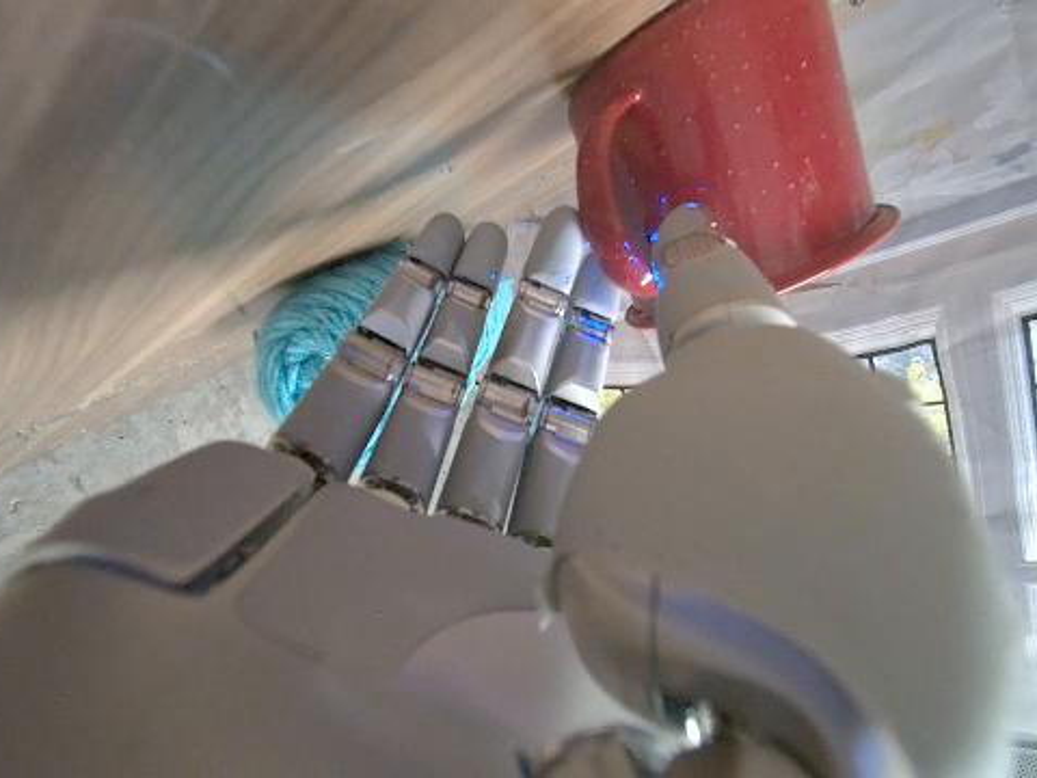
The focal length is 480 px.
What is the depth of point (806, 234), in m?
0.137
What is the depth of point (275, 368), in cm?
22.5
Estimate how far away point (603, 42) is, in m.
0.133
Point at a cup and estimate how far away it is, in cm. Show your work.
Position in the image: (744, 130)
Edges: (579, 191), (852, 108)
Size in pixels = √((852 - 579)² + (191 - 108)²) = 285 px
Actual size ≈ 8.2 cm
Distance = focal length · actual size / size in pixels = 480 · 8.2 / 285 = 13.8 cm
